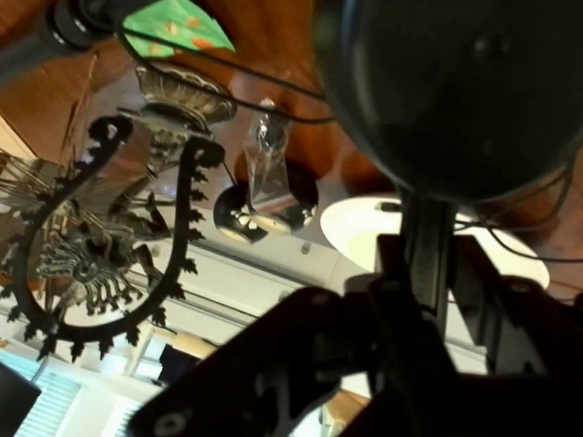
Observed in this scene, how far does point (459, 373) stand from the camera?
8.8 centimetres

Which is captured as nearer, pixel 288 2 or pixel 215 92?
pixel 288 2

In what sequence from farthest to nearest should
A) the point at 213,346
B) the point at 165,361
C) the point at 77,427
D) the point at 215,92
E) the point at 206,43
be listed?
the point at 165,361
the point at 77,427
the point at 213,346
the point at 215,92
the point at 206,43

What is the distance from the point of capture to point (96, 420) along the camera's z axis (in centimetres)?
208.6

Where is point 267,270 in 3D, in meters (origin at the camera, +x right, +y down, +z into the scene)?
(-0.086, 0.190, 1.780)

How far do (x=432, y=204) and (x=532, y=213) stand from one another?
0.940 ft

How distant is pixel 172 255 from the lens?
35.9 cm

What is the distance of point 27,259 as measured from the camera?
37.1 centimetres

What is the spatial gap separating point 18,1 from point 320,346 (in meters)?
0.41

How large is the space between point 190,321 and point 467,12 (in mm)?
1806

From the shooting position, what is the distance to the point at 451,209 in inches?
5.77

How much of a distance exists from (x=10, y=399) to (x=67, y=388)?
1.152 ft

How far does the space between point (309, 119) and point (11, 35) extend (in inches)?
11.19

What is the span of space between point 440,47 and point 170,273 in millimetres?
285

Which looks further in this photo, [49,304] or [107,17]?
[49,304]

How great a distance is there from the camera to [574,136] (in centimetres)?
11.9

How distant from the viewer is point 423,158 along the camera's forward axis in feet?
0.40

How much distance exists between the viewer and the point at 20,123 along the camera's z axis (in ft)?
2.17

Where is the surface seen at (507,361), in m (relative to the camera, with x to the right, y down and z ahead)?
(0.051, 0.034, 0.111)

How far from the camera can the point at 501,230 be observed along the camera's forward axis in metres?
0.36

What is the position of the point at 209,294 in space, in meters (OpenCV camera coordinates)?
(-0.286, 0.271, 1.750)

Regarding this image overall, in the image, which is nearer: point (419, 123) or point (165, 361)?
point (419, 123)

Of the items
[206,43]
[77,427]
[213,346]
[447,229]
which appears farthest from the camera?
[77,427]
